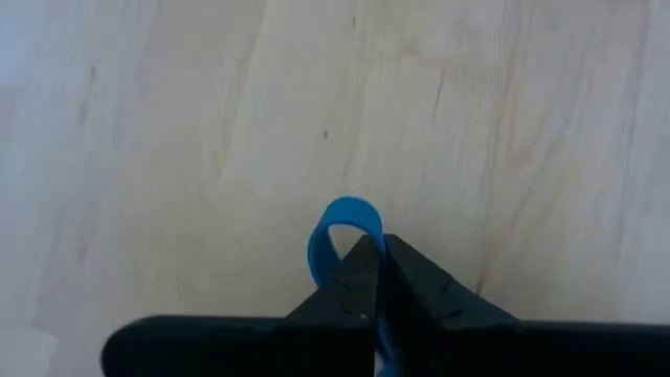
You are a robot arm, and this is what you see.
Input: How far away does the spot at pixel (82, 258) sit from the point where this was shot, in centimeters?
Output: The camera is 12.4 cm from the spot at pixel (82, 258).
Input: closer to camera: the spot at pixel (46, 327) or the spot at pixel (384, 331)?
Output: The spot at pixel (384, 331), it seems.
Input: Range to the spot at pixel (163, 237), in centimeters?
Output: Roughly 12.2 cm from the viewpoint.
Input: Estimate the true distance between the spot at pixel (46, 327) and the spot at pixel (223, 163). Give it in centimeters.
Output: I get 8.7 cm.
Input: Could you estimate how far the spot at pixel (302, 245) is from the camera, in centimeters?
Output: It's 11.8 cm away.
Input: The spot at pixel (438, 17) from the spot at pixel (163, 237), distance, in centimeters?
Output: Somewhere around 12.9 cm.
